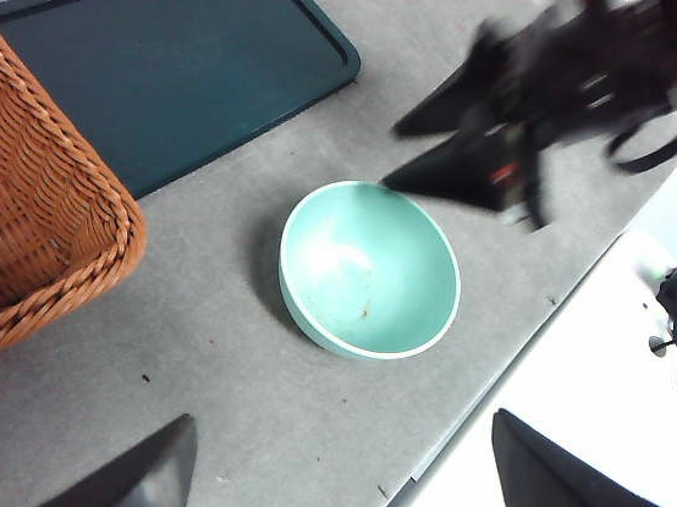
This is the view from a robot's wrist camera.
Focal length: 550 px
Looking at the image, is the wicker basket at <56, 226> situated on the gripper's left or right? left
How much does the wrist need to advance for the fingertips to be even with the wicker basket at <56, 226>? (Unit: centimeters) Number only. 20.6
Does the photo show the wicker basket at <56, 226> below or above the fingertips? above
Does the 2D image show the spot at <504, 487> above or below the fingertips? below
